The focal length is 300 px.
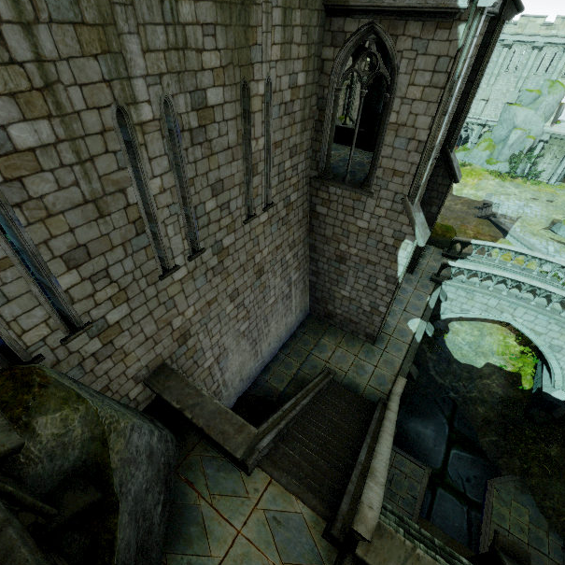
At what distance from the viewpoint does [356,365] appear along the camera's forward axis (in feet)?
45.4

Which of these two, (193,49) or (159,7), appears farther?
(193,49)

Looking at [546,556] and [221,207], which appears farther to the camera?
[546,556]

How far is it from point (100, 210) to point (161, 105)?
221 cm

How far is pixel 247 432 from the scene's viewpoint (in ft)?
22.2

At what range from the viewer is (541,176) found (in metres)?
42.3

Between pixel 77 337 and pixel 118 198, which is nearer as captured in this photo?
pixel 118 198

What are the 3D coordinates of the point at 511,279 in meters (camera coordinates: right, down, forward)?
(12.24, -0.14, 16.22)

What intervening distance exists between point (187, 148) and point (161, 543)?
8.02 meters

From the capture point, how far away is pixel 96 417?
181 inches

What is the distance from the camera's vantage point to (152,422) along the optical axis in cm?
663

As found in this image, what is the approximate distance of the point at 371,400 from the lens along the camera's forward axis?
495 inches

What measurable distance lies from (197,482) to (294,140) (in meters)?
9.88

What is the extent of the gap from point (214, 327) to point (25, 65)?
7140 millimetres

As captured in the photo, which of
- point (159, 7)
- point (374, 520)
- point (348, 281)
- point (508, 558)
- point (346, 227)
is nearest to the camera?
point (159, 7)

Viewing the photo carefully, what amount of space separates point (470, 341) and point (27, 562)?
26338 millimetres

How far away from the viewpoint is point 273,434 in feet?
25.9

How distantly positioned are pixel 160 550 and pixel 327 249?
35.4ft

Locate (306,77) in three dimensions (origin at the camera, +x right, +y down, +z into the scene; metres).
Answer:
(0.71, -6.06, 8.88)

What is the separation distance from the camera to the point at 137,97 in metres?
5.05

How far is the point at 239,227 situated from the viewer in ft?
29.5

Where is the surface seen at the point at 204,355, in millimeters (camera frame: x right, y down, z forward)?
(-2482, 2333, 9493)

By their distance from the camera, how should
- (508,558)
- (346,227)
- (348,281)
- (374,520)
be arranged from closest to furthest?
(374,520) < (508,558) < (346,227) < (348,281)
